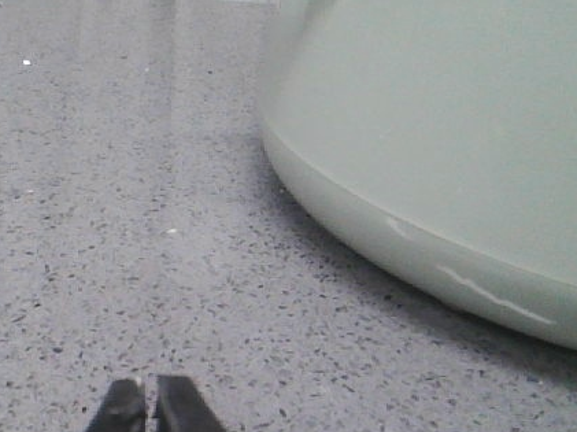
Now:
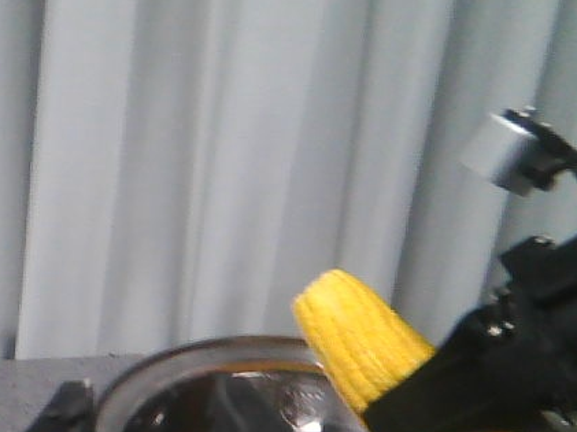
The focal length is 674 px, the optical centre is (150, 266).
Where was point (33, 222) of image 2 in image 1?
out of view
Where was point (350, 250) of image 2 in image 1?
out of view
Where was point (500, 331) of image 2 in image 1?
moved
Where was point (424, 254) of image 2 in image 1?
out of view
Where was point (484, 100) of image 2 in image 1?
out of view
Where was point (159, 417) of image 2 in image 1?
out of view
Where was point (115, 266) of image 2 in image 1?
out of view
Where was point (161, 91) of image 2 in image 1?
out of view
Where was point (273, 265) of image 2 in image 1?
out of view
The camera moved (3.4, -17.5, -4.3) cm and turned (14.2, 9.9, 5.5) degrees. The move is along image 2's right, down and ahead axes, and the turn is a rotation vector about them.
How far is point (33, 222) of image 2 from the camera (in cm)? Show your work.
Match in image 1: out of view, so can't triangulate
Depth ≈ 62.5 cm
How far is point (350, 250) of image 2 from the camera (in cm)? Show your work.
Match in image 1: out of view, so can't triangulate
Depth ≈ 71.6 cm
